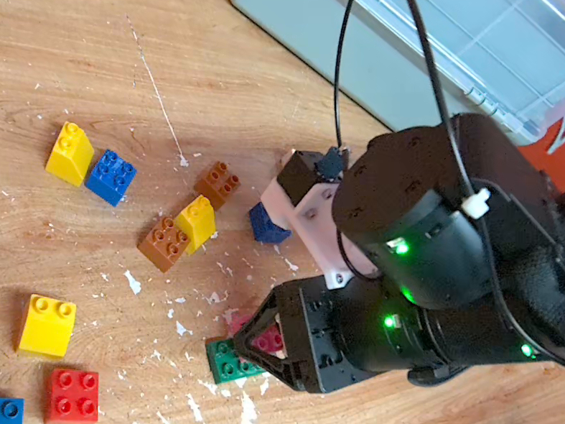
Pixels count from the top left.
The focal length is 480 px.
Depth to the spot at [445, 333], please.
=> 0.265 m
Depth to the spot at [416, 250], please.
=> 0.221 m
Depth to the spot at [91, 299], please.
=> 0.342 m
